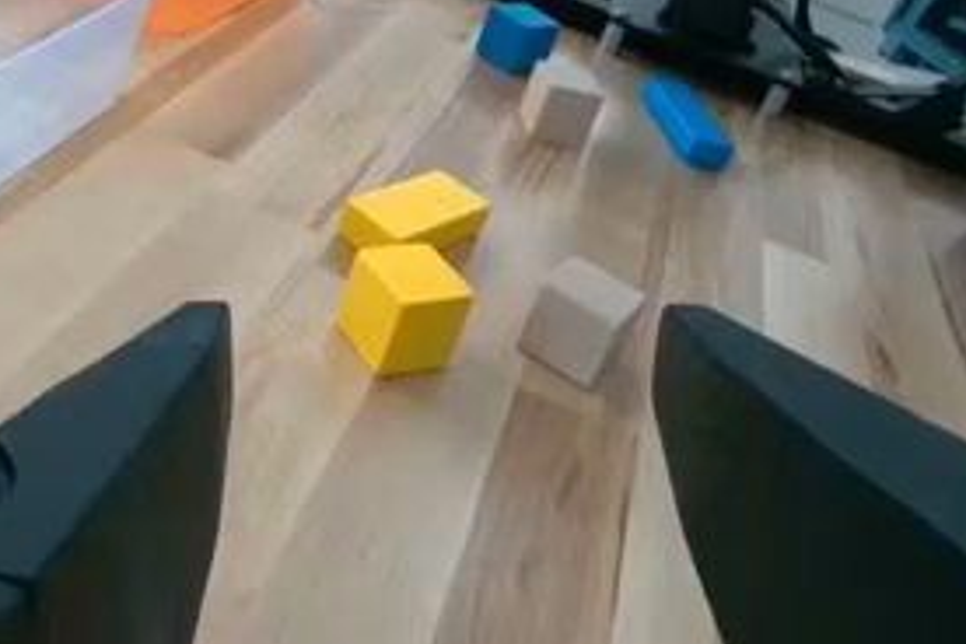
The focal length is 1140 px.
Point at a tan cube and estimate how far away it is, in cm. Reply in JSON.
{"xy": [582, 309], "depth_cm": 38.7}
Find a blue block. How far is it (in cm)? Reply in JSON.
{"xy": [691, 131], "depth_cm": 60.0}
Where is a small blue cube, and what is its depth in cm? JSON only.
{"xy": [519, 29], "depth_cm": 62.8}
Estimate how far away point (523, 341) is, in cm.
40.4
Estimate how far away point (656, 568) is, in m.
0.326
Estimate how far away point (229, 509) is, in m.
0.300
